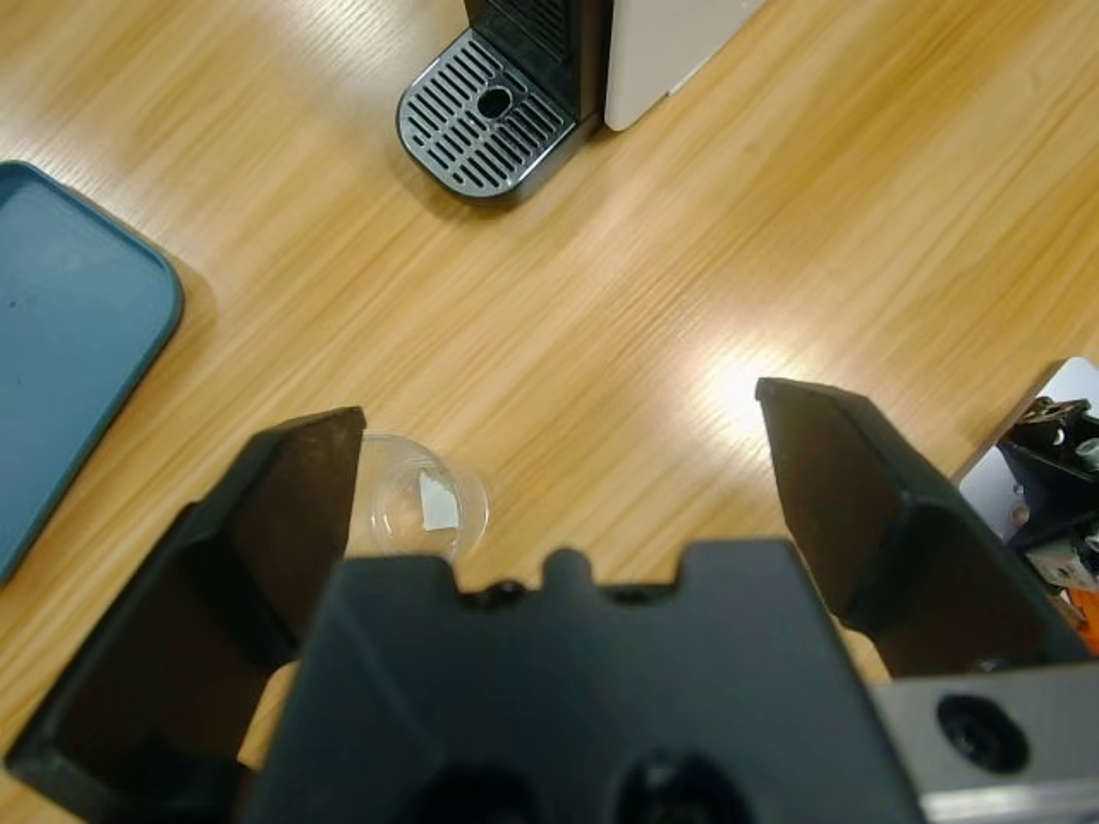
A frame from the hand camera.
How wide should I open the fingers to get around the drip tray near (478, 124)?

8.3 cm

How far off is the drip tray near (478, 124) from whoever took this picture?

27.6 cm

